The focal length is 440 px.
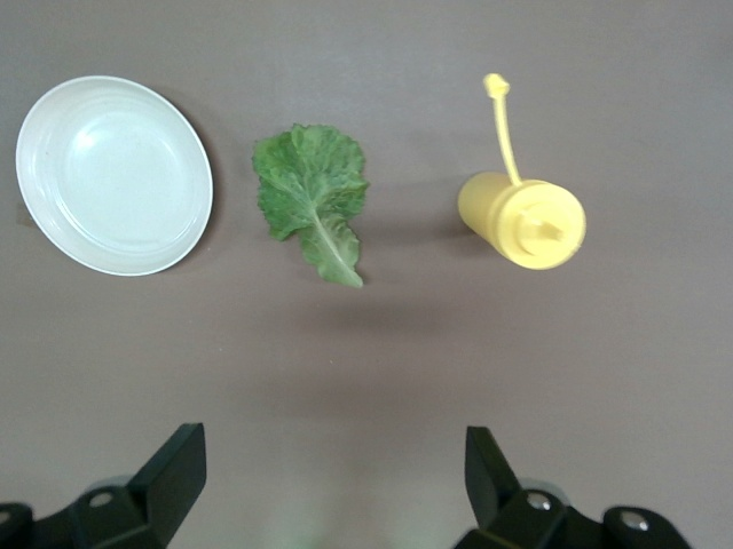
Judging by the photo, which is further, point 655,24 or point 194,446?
point 655,24

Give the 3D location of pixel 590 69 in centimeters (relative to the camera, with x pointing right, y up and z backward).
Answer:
(21.7, 20.4, -43.2)

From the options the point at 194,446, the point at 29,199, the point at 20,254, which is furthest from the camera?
the point at 20,254

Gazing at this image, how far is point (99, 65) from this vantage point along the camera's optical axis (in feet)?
1.44

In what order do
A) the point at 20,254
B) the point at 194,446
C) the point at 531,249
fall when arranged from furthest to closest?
1. the point at 20,254
2. the point at 531,249
3. the point at 194,446

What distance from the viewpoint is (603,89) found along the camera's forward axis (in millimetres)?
437

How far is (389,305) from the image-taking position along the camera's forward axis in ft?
1.65

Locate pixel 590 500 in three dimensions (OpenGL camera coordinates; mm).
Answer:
(287, -292, -571)

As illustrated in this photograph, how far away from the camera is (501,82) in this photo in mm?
263

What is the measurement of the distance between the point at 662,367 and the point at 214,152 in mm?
563

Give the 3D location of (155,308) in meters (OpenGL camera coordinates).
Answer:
(-0.248, -0.037, -0.511)

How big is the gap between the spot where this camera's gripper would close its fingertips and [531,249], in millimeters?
205

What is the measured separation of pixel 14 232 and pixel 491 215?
20.13 inches

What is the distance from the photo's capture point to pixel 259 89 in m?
0.44

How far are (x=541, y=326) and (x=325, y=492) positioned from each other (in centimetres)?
34.6

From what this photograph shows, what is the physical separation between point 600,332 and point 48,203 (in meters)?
0.62

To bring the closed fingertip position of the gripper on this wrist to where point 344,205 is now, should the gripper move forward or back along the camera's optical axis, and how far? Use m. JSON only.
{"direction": "forward", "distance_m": 0.308}

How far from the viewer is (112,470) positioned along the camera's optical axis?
573 millimetres

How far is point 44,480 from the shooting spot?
579 millimetres

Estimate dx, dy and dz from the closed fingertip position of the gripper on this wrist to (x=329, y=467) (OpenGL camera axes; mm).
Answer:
(-40, -185, -401)

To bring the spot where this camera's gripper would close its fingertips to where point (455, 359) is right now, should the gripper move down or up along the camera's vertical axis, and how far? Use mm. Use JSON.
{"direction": "down", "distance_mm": 38}

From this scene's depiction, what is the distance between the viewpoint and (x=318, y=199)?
453 mm

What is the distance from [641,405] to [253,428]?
18.74 inches

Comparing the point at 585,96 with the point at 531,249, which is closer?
the point at 531,249

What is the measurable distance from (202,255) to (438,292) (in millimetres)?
266

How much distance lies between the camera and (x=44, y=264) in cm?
49.8

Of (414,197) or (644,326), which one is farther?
(644,326)
